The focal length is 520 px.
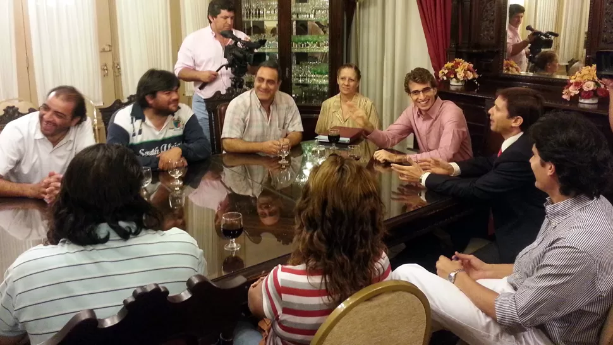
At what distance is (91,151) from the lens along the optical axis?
131 centimetres

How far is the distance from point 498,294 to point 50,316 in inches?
47.0

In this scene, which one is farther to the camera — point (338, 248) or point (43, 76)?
point (43, 76)

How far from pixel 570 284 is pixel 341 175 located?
0.67 meters

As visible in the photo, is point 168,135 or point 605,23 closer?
point 168,135

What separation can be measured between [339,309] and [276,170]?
1.49 metres

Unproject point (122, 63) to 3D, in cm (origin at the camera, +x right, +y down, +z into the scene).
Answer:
(-153, -91, 434)

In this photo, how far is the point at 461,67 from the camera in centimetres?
382

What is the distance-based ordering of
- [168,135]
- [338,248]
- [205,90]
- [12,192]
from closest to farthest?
[338,248], [12,192], [168,135], [205,90]

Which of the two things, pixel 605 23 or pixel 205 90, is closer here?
pixel 605 23

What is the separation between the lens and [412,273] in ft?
5.33

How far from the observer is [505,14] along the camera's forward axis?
12.3 feet

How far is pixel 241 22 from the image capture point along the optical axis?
176 inches

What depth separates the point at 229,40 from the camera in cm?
390

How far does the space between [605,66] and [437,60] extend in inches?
61.5

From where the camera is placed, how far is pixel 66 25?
13.1ft

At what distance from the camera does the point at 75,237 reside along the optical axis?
3.96 feet

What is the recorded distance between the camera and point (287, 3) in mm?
4359

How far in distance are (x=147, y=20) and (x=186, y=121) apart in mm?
2051

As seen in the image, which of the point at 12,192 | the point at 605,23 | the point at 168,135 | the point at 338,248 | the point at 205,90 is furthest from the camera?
the point at 205,90

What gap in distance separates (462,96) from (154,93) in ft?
7.24

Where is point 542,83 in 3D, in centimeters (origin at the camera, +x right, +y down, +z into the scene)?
(160, -61, 354)

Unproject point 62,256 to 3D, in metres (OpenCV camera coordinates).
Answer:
(-0.55, 0.19, 1.19)
